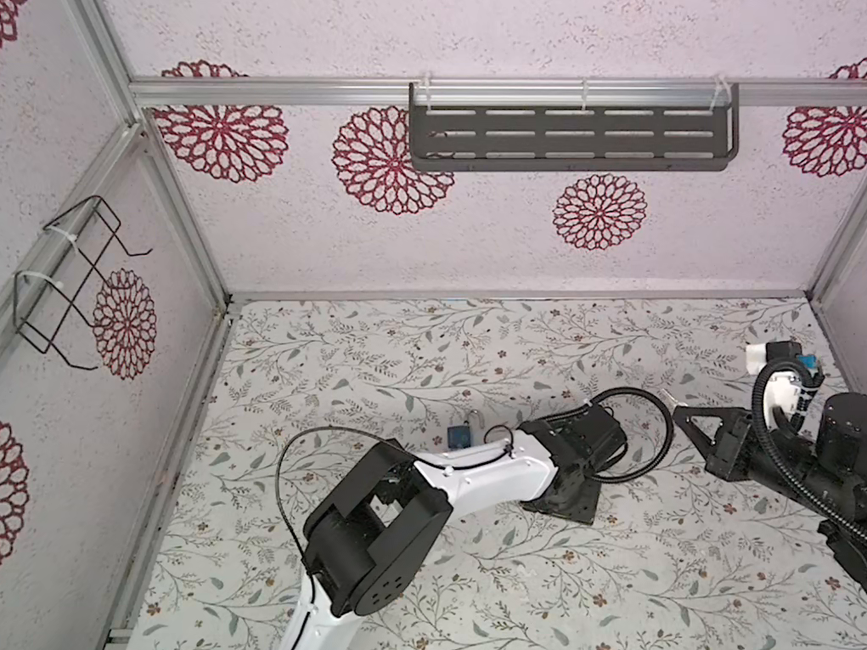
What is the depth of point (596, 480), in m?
0.86
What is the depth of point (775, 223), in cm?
116.2
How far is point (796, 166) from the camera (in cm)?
107.4
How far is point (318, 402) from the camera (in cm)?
108.0
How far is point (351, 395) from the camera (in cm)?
108.9
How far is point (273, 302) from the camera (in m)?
1.23
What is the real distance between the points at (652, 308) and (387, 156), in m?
0.57
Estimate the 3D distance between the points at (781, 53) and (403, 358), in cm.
76.4
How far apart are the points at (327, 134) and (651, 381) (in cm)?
68.3
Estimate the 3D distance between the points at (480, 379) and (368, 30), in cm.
56.8
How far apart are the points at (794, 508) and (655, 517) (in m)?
0.21
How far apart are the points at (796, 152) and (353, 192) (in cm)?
75.3
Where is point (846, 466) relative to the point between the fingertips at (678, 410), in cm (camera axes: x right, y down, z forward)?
9.3, 3.2, -17.1
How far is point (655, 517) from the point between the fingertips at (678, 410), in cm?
29.9
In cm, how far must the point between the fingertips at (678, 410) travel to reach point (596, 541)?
30.2
